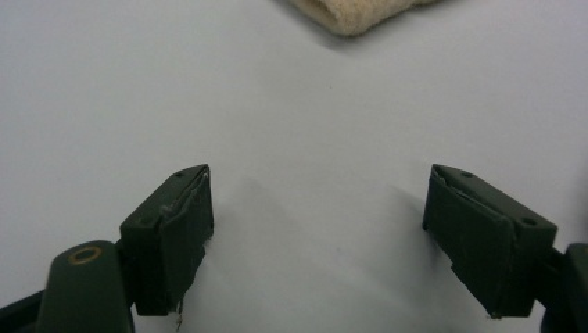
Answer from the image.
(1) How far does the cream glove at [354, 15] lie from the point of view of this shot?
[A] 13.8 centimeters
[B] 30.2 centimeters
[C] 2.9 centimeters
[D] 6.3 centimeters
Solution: A
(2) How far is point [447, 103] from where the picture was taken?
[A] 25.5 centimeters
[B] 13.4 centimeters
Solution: B
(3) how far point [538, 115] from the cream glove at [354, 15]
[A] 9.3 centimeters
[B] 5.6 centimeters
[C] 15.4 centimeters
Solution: A
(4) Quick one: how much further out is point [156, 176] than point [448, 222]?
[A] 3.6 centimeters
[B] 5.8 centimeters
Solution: A
